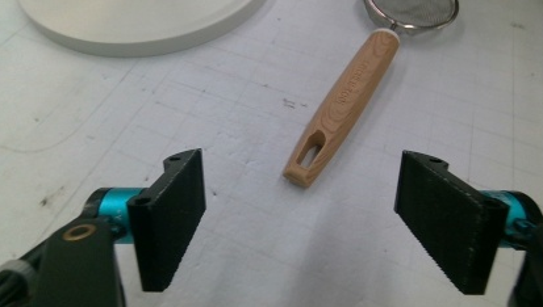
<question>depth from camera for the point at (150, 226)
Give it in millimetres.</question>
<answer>69 mm</answer>
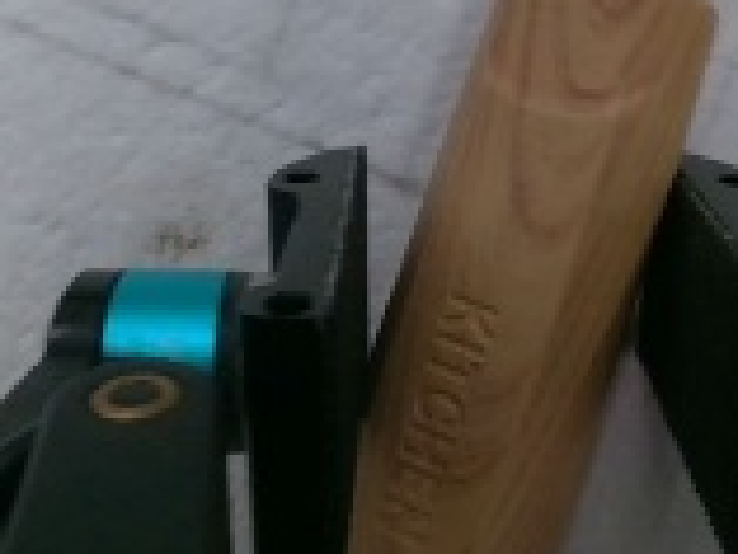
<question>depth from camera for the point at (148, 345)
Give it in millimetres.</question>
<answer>77 mm</answer>
